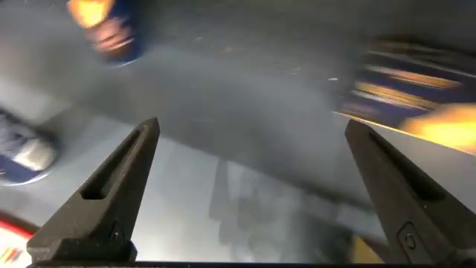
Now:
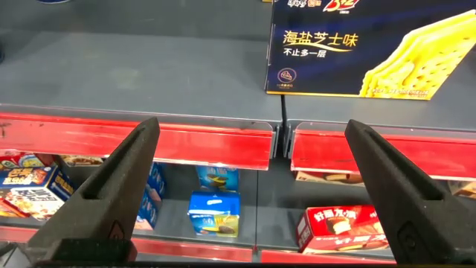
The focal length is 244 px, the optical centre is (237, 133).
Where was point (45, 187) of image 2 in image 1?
hidden
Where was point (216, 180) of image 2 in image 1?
hidden
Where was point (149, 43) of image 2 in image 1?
[202, 170]
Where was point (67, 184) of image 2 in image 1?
hidden
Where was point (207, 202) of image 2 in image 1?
out of view
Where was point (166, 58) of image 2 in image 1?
[215, 203]
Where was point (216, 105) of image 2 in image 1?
out of view
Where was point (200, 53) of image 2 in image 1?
[251, 206]
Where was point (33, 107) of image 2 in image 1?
hidden
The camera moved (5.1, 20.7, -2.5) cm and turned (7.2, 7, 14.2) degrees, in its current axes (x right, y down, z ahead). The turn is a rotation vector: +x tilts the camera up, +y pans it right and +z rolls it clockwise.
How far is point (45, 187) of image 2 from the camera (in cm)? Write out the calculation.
Same point in image 1: hidden, so can't triangulate
Estimated depth ≈ 44.1 cm
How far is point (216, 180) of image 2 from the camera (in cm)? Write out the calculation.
Same point in image 1: hidden, so can't triangulate
Estimated depth ≈ 56.1 cm
